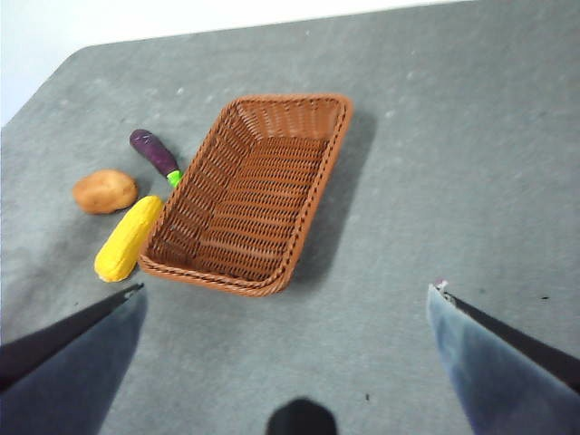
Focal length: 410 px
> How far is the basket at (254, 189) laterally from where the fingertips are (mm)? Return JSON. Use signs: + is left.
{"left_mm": 58}
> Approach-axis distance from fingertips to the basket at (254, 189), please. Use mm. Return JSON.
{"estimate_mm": 417}
